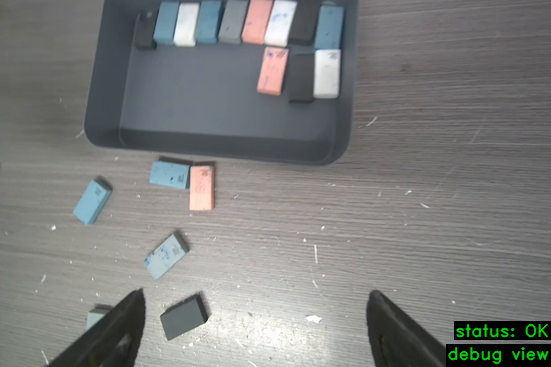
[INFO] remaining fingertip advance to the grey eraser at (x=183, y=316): 82 millimetres
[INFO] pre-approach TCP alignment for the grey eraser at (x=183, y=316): 79 millimetres to the left, 139 millimetres down
